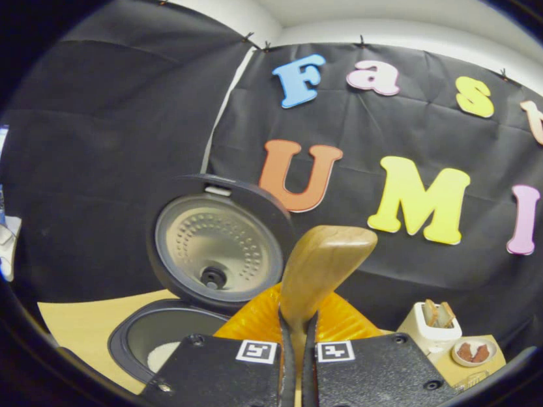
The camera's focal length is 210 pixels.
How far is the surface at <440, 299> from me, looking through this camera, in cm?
48 centimeters
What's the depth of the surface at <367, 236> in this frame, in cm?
9 centimeters
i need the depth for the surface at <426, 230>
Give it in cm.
58 centimeters
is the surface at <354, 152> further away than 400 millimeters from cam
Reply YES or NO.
YES
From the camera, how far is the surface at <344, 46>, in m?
0.73 meters
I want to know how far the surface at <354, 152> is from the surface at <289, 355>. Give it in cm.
78 centimeters
